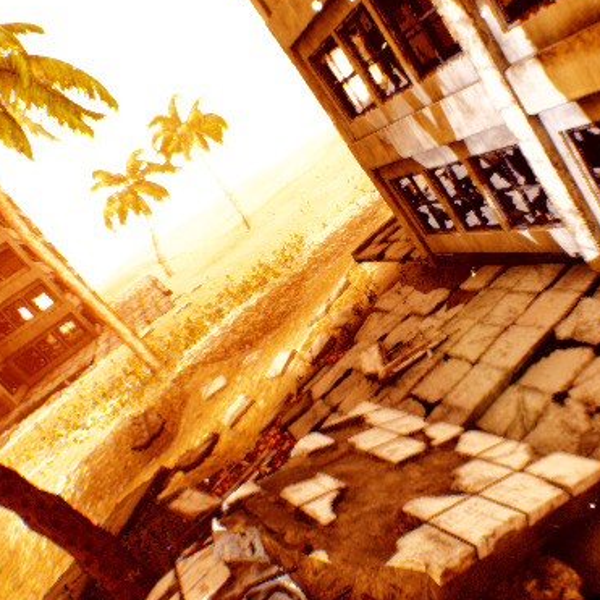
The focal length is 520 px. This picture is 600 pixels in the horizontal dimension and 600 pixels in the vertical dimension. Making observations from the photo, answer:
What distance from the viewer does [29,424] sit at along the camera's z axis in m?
26.5

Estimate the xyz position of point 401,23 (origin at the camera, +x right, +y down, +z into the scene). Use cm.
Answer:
(409, -1108, 1917)

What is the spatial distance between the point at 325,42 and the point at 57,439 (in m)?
19.0

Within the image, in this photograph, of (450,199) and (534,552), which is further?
(450,199)

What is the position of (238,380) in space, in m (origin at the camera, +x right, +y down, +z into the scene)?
(-1.79, 2.47, 17.46)

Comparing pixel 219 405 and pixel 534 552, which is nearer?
pixel 534 552

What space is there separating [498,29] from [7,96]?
670 inches

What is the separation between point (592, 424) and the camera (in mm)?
5232

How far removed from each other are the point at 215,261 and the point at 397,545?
35.7 m

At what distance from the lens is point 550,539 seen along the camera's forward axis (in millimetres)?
4663

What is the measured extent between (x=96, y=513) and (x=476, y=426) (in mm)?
13044

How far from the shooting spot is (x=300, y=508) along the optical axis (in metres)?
4.90

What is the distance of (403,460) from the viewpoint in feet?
18.0

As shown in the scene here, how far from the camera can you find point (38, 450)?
2269 centimetres

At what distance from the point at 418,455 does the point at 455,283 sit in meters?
5.55

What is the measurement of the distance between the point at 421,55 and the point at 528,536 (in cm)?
1978

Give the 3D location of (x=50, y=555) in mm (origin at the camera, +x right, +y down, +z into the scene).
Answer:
(-6461, 6703, 16070)

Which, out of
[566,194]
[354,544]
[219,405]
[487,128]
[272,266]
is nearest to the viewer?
[354,544]

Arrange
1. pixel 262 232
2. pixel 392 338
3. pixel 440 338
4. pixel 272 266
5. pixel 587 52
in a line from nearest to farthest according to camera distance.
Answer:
pixel 587 52 < pixel 440 338 < pixel 392 338 < pixel 272 266 < pixel 262 232

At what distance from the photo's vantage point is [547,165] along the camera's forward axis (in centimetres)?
649

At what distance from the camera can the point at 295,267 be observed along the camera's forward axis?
71.2 ft

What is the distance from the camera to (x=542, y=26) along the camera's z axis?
17.4 ft

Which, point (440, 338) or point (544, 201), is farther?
point (544, 201)
